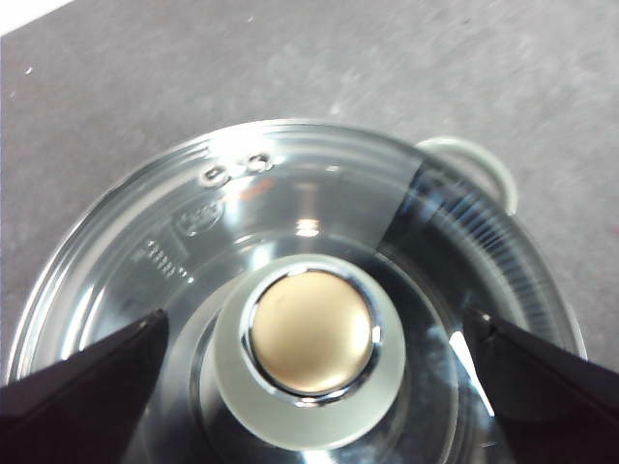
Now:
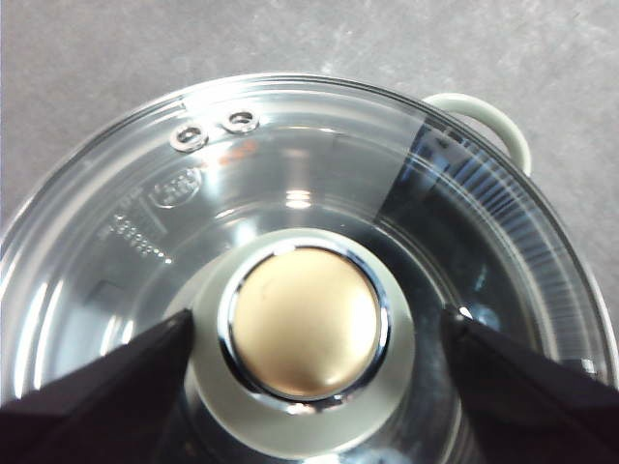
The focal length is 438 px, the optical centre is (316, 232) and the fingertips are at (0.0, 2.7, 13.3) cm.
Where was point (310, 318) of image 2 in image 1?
[316, 328]
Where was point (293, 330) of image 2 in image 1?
[302, 336]
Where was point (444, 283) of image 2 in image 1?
[441, 306]
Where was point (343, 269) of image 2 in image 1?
[344, 289]
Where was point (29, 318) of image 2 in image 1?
[71, 328]
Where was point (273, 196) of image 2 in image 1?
[285, 225]
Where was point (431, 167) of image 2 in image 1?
[429, 202]
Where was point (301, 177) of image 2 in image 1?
[310, 209]
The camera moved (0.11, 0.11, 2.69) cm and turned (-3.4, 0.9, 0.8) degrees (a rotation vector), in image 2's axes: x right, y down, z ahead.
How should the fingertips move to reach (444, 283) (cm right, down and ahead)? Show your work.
Match in image 1: (441, 306)
Lens distortion: small, but the shift is too small to rely on once the turn is undone
Depth ≈ 23.9 cm
Right of the camera = (x - centre x) * depth / focal length = (444 - 316) * 23.9 / 438 = 7.0 cm
Down from the camera = (y - centre y) * depth / focal length = (283 - 232) * 23.9 / 438 = 2.8 cm
From the fingertips = (right, down, depth) - fingertips = (7.0, 2.8, 23.9) - (0.0, 2.7, 13.3) = (7.0, 0.1, 10.6) cm
Between the fingers? no
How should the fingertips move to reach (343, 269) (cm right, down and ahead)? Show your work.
Match in image 1: (344, 289)
Lens distortion: small
Corrected for the turn = (344, 289) rotated by (3.4, -0.9, -0.8) degrees = (338, 262)
Shift in y = 262 - 269 = -7 px, too small to triangulate
Depth ≈ 12.0 cm
Right of the camera = (x - centre x) * depth / focal length = (343 - 316) * 12.0 / 438 = 0.7 cm
Down from the camera = (y - centre y) * depth / focal length = (269 - 232) * 12.0 / 438 = 1.0 cm
From the fingertips = (right, down, depth) - fingertips = (0.7, 1.0, 12.0) - (0.0, 2.7, 13.3) = (0.7, -1.7, -1.3) cm
Between the fingers? no
